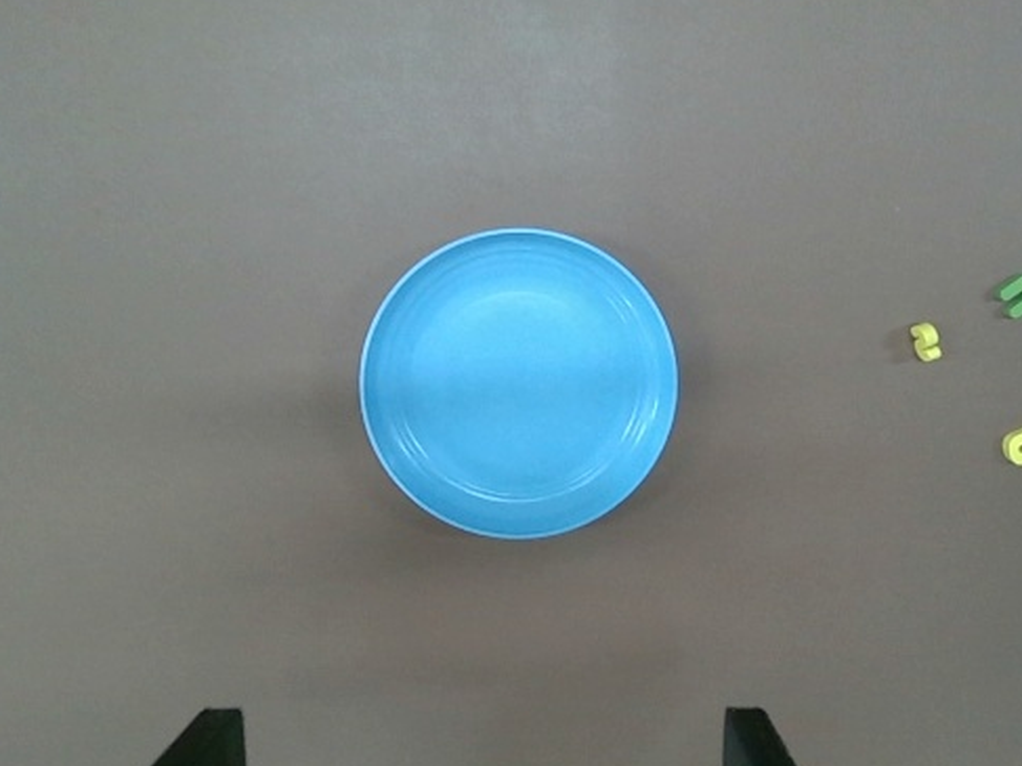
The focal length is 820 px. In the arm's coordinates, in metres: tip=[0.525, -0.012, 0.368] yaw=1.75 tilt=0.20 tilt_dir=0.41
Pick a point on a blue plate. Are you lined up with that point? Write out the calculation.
Blue plate: at (519, 355)
Where the gripper would land: (494, 357)
Error right in the picture ≈ 0.015 m
Error up in the picture ≈ 0.001 m
Picture right, in the arm's axes = (cos(yaw), sin(yaw)) = (cos(1.75), sin(1.75)) = (-0.178, 0.984)
Picture up, in the arm's axes = (-sin(yaw), cos(yaw)) = (-0.984, -0.178)
Move = error right × picture right + error up × picture up = 0.015 × (-0.178, 0.984) + 0.001 × (-0.984, -0.178) = (-0.004, 0.015) m
Goal = tip + move = (0.525, -0.012) + (-0.004, 0.015) = (0.521, 0.003) m
Length of the move = √((-0.004)² + 0.015²) = 0.016 m
Lined up (within 0.02 m)? 0.016 < 0.02, so yes
